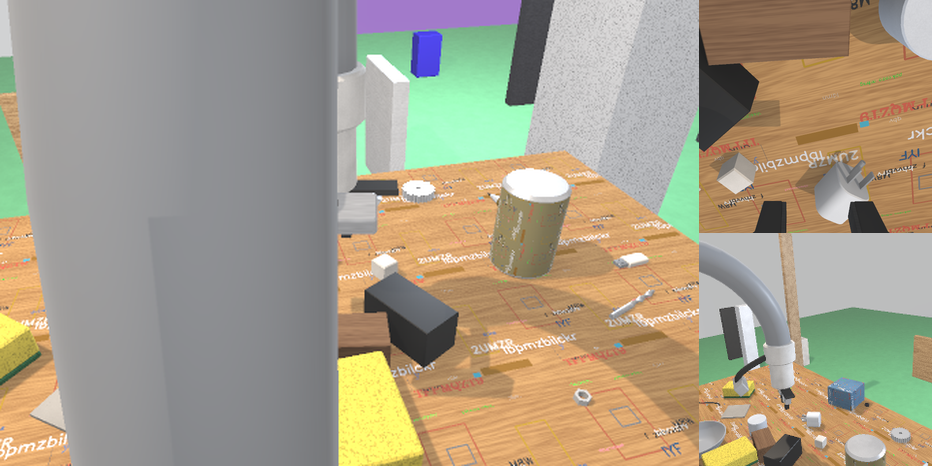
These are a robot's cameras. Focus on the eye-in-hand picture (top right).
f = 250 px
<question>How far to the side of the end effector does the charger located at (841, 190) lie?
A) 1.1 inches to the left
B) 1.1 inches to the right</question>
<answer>B)</answer>
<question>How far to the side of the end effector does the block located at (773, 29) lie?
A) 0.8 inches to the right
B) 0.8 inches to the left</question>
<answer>B)</answer>
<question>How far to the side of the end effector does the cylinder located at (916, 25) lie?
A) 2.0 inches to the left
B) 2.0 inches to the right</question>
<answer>B)</answer>
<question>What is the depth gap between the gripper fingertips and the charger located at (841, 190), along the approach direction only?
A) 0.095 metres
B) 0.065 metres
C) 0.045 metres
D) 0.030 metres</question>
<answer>B)</answer>
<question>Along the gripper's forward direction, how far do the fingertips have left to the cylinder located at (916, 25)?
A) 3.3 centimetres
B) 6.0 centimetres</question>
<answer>B)</answer>
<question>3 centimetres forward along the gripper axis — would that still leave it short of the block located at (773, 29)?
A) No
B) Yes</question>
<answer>B)</answer>
